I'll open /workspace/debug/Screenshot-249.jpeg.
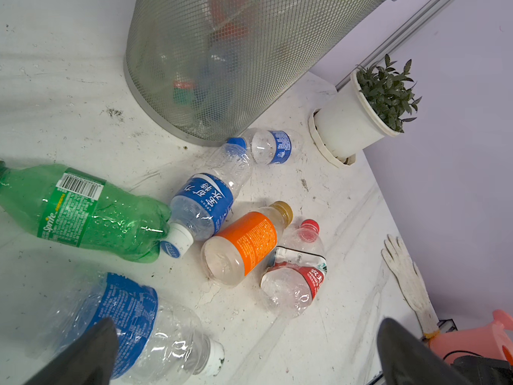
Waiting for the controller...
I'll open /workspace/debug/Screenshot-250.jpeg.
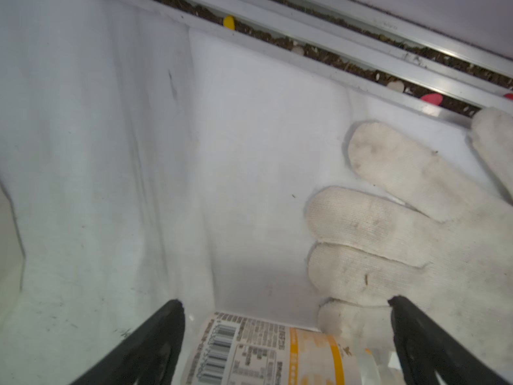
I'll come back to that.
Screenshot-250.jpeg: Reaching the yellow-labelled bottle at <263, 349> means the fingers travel 1cm left, 3cm down and 0cm forward.
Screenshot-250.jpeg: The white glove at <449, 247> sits 11cm from the gripper's fingertips.
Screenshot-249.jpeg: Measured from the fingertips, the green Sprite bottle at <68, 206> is 19cm away.
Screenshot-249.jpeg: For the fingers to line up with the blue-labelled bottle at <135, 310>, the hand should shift 9cm left.
